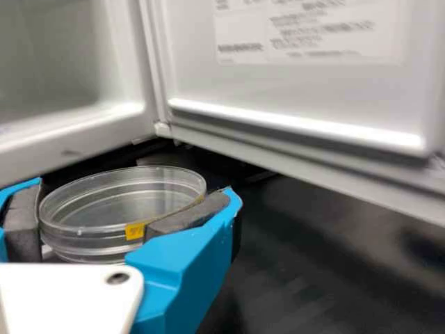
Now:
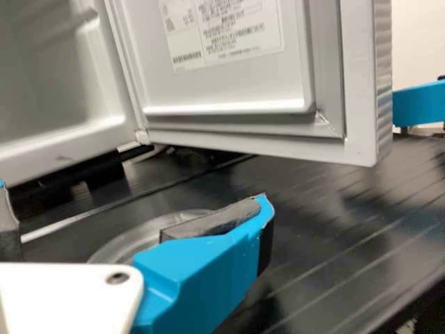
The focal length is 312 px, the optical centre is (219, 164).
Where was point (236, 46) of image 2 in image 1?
[319, 45]
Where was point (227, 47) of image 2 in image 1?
[304, 44]
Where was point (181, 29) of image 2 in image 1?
[238, 10]
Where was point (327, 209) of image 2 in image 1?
[417, 279]
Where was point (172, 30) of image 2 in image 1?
[223, 9]
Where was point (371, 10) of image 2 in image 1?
out of view
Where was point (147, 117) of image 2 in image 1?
[173, 110]
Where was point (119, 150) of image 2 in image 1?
[134, 143]
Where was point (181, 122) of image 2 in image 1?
[218, 126]
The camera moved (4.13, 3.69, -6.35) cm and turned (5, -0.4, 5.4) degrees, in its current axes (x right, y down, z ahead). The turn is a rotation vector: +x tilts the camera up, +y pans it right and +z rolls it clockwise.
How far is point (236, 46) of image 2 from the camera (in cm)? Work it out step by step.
Match in image 1: (319, 45)
Lens distortion: small
Corrected for the turn = (319, 45) rotated by (-5, 0.4, -5.4) degrees = (308, 66)
Parallax in x = 308 - 236 = 72 px
Pixels from centre = 308 - 219 = 89 px
Depth = (focal length * move right - pixels from centre * move ahead) / parallax = (312 * 4.13 - 89 * (-6.35)) / 72 = (1288.56 - (-565.15)) / 72 = 1853.71 / 72 = 25.7 cm
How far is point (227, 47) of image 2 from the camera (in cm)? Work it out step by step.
Match in image 1: (304, 44)
Lens distortion: small
Corrected for the turn = (304, 44) rotated by (-5, 0.4, -5.4) degrees = (294, 67)
Parallax in x = 294 - 227 = 67 px
Pixels from centre = 294 - 219 = 75 px
Depth = (focal length * move right - pixels from centre * move ahead) / parallax = (312 * 4.13 - 75 * (-6.35)) / 67 = (1288.56 - (-476.25)) / 67 = 1764.81 / 67 = 26.3 cm
